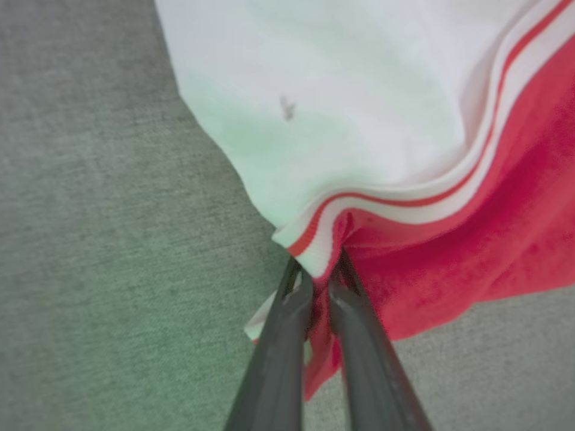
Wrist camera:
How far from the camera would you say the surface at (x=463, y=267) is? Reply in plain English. Somewhere near 9.7 cm.
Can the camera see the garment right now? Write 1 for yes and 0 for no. 1
